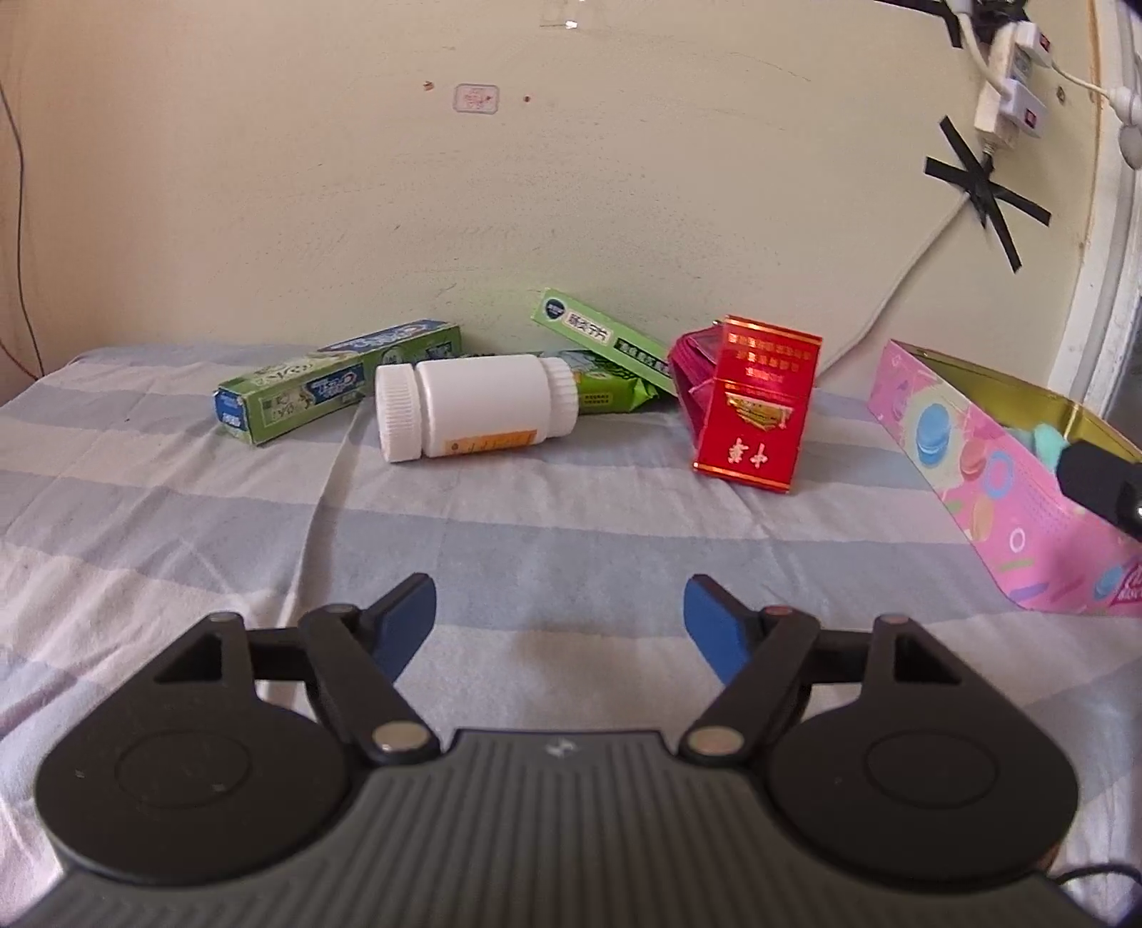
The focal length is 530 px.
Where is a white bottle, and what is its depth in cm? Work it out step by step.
Location: (509, 400)
Endpoints: (378, 415), (577, 392)
Apparent size = sqrt((577 - 378)^2 + (415 - 392)^2) = 200 px
Physical size: about 10.5 cm
Distance = focal length * physical size / apparent size = 530 * 10.5 / 200 = 27.8 cm
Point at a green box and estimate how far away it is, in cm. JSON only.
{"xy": [263, 404], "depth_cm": 26.8}
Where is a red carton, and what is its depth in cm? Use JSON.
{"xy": [767, 365], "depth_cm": 26.5}
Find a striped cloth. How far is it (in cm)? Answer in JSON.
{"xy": [140, 520], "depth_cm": 20.0}
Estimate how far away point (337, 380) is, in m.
0.315
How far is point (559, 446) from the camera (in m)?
0.305
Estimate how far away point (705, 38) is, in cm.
31.3
